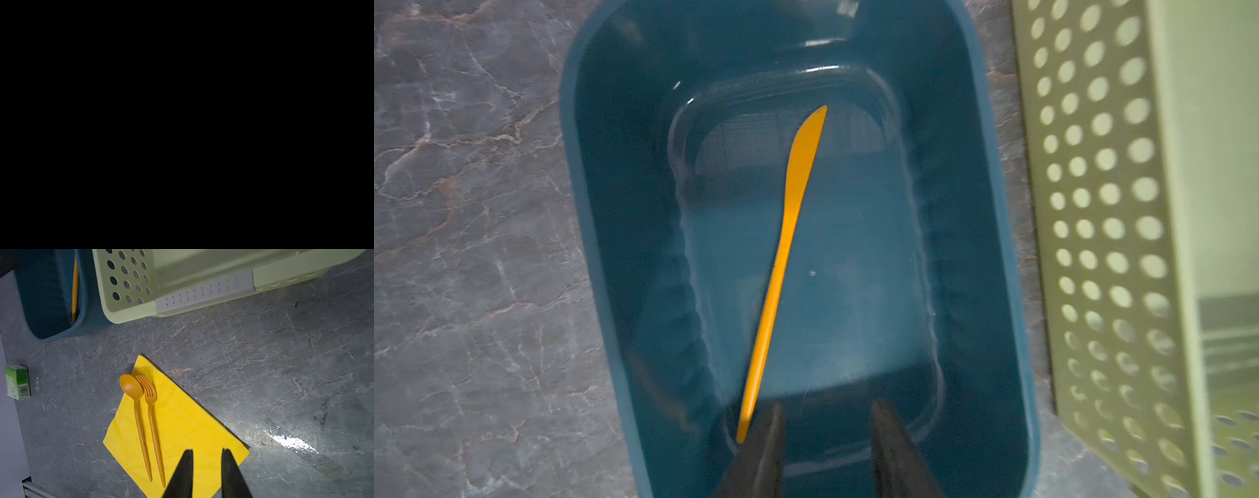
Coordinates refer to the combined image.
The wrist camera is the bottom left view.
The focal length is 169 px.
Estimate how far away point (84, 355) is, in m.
0.326
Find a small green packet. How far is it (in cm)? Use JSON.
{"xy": [17, 382], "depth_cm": 41.4}
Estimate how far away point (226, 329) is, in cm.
20.5
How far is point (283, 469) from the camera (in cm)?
19.9
